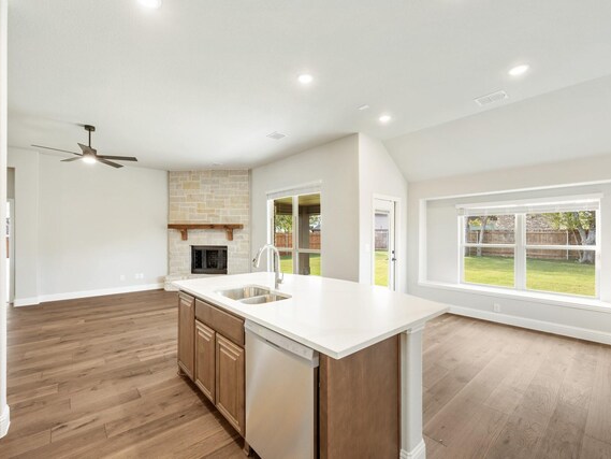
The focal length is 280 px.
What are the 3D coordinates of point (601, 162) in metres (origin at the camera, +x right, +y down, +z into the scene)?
(3.64, -0.82, 3.53)

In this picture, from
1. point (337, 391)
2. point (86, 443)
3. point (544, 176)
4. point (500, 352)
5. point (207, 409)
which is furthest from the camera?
point (544, 176)

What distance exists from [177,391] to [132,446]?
0.61 m

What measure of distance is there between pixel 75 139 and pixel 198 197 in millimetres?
2558

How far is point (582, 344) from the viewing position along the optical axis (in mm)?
3485

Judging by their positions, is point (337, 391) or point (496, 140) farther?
point (496, 140)

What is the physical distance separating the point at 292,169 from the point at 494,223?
3.61m

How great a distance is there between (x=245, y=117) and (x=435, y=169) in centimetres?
317

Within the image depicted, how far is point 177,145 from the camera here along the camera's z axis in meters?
4.71

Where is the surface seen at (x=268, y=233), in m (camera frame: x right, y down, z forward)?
(-0.80, 0.09, 6.07)

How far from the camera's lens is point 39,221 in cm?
519

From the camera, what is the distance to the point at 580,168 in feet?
12.0

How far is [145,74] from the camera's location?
2605mm

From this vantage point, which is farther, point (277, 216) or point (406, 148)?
point (277, 216)

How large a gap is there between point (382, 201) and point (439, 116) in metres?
1.56

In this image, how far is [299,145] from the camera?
477 centimetres

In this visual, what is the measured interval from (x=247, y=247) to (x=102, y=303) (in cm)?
295

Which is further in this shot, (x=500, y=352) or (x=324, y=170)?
(x=324, y=170)

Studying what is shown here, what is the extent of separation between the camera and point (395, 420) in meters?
1.61

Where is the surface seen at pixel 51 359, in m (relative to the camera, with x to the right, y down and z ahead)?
(-2.68, 1.37, 2.92)

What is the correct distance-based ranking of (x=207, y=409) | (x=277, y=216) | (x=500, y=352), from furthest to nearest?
(x=277, y=216)
(x=500, y=352)
(x=207, y=409)

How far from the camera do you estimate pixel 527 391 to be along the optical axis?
2.45m

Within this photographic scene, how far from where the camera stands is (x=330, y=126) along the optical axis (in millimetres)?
3919
